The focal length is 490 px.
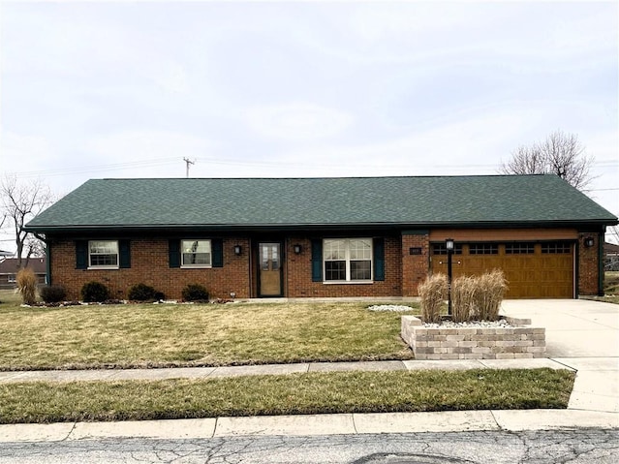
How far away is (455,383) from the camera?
638cm

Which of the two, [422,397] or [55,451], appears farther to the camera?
[422,397]

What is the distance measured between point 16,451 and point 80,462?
83cm

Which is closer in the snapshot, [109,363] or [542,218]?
[109,363]

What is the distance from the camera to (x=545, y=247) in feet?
56.4

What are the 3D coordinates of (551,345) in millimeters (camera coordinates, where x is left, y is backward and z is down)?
(-4333, -8778, 2028)

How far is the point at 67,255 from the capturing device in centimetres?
1768

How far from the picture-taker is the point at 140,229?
56.3 ft

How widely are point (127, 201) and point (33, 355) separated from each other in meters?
11.4

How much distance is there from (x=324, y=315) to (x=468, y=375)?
5825mm

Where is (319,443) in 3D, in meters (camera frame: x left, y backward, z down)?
(-0.10, -4.83, 2.08)

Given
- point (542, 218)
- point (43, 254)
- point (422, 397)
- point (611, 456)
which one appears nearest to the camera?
point (611, 456)

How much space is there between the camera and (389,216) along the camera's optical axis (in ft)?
57.3

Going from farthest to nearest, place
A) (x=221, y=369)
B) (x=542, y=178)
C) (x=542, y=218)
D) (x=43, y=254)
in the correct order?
(x=43, y=254) → (x=542, y=178) → (x=542, y=218) → (x=221, y=369)

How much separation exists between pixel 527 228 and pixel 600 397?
11973mm

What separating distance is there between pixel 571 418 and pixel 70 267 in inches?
663

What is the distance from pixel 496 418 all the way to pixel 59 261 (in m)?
16.5

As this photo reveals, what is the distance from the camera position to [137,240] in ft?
57.7

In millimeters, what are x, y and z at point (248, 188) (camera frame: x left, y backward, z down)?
(2599, -20872, -1855)

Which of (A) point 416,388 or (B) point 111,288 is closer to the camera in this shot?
(A) point 416,388

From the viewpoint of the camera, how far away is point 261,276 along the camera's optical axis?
1787cm

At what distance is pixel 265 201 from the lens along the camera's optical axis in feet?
63.2

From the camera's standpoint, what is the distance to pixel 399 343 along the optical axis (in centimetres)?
870
